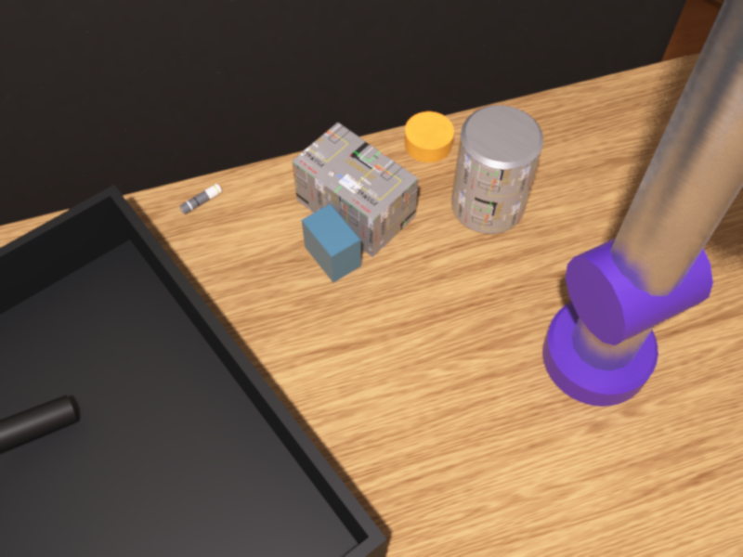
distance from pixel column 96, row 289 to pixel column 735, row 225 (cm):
62.5
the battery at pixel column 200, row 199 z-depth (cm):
83.0
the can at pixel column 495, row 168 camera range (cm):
73.0
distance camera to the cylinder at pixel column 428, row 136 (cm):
85.7
